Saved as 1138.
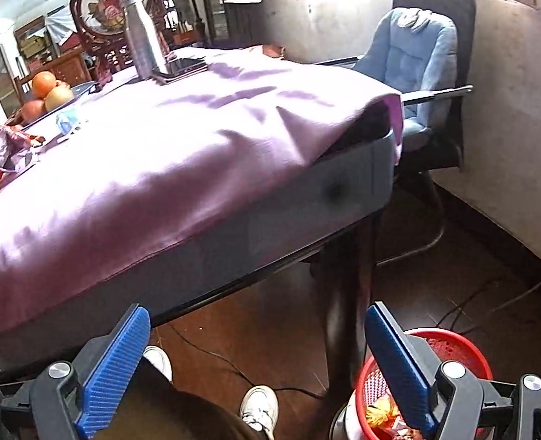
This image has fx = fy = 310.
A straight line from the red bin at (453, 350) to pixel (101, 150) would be 571 millimetres long.
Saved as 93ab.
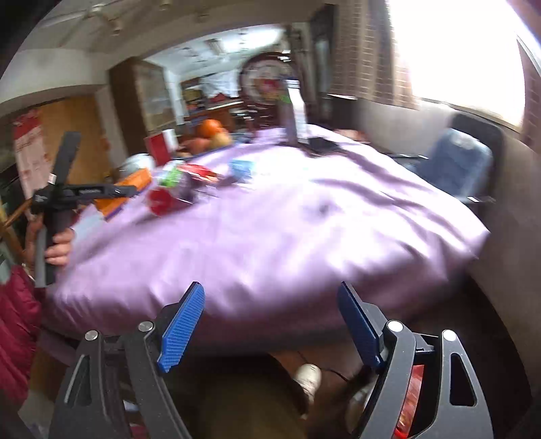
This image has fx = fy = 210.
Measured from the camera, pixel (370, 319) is 76 millimetres away.
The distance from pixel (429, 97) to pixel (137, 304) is 1489 millimetres.
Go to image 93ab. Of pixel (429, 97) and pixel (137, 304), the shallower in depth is pixel (137, 304).
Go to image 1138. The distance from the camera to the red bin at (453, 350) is 416 millimetres.
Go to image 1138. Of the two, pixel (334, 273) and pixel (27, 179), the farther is pixel (334, 273).
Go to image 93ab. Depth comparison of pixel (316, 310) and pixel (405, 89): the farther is pixel (405, 89).
